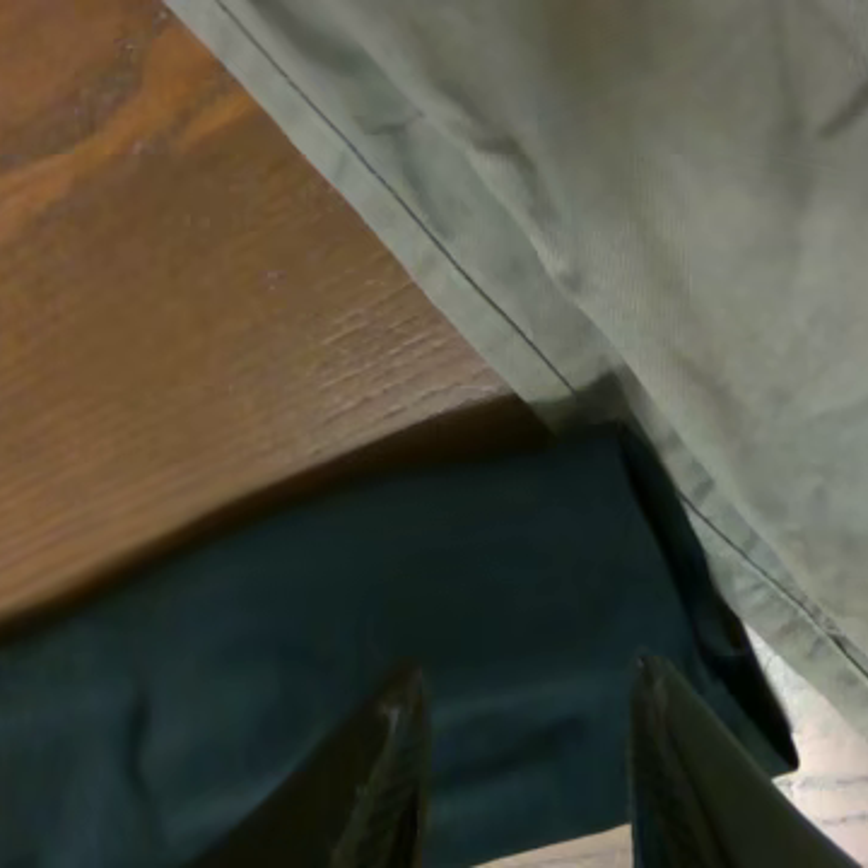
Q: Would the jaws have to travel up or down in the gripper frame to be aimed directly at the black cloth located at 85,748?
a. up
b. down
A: b
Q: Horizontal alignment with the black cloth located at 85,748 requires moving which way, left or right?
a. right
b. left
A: b
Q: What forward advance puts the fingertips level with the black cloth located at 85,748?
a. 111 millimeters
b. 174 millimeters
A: a
